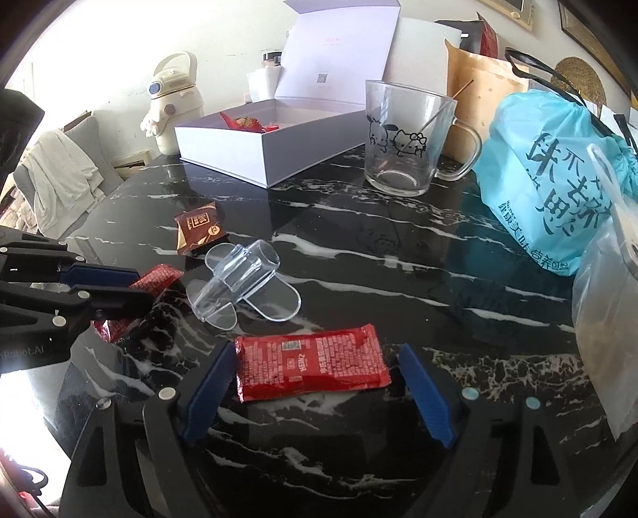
Does the camera see point (359, 268) at a greater distance than point (229, 330)?
a: Yes
b: No
Answer: a
Estimate depth: point (235, 356).
a: 18.7 cm
b: 55.3 cm
c: 10.9 cm
d: 32.1 cm
Answer: c
how far is it point (229, 330) to point (245, 303)
Answer: 2.0 cm
Please tell me the depth of point (124, 157) as seen from the camera.
a: 73.6 cm
b: 108.5 cm
Answer: a
